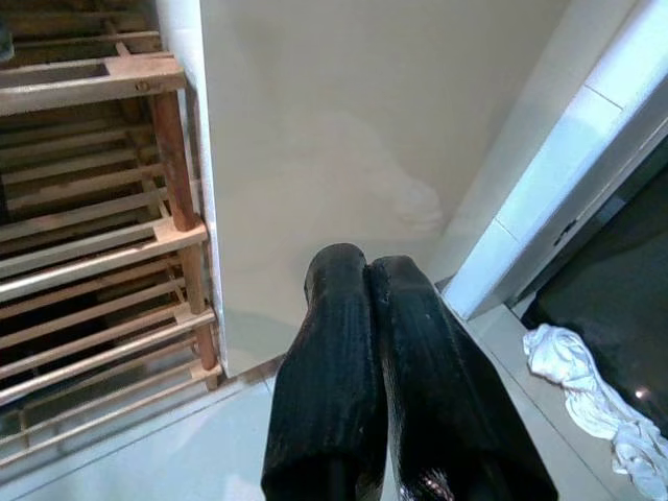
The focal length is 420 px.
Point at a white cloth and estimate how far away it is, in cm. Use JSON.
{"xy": [587, 397], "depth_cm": 93.4}
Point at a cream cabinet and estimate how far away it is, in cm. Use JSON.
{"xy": [344, 157], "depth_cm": 46.9}
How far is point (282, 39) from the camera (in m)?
0.324
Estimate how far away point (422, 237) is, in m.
0.756
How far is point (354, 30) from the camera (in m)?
0.351
